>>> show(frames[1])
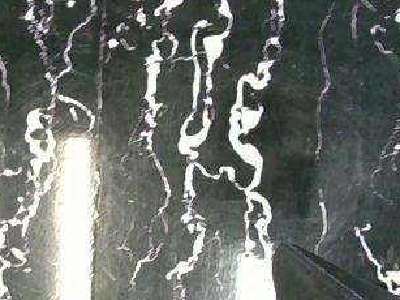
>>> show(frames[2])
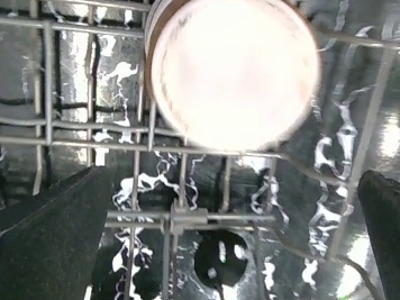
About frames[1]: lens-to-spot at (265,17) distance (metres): 0.402
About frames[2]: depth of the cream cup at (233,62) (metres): 0.162
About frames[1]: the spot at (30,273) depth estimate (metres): 0.423
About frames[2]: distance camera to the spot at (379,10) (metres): 0.249
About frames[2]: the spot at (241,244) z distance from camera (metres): 0.293
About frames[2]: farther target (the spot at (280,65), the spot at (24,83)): spot at (24,83)
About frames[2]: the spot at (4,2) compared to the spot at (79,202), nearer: spot at (79,202)
